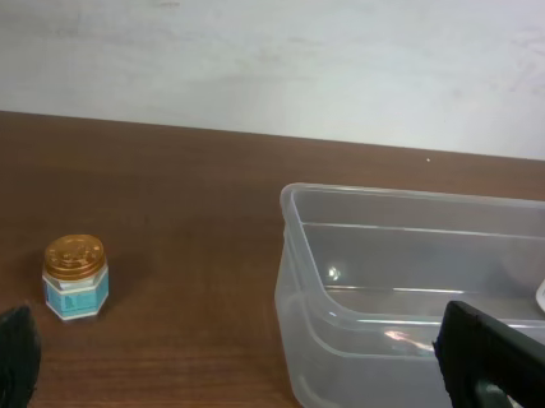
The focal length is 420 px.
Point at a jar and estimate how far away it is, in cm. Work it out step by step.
Location: (75, 267)
Edge pixels: (75, 235), (75, 318)
Apparent size = 318 - 235 = 83 px
True size ≈ 5.8 cm
Distance = focal length · true size / apparent size = 420 · 5.8 / 83 = 29.3 cm
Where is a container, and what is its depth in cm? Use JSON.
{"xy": [392, 253], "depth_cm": 35.0}
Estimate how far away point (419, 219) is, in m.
0.34
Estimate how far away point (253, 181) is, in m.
0.51
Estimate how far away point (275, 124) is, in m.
0.64
